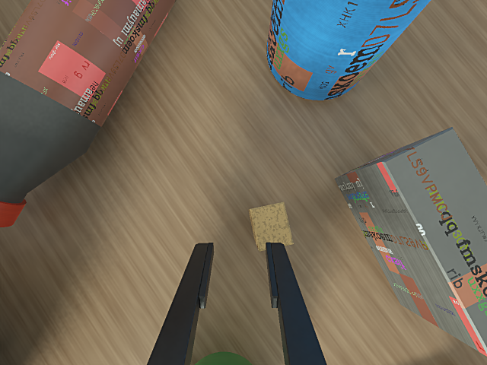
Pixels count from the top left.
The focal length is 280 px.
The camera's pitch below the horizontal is 84 degrees.
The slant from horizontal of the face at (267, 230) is 0 degrees.
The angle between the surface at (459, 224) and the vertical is 90 degrees.
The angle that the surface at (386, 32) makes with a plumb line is 0 degrees.
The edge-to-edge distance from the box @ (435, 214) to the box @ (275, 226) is 4.3cm.
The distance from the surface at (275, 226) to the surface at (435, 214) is 6.5cm.
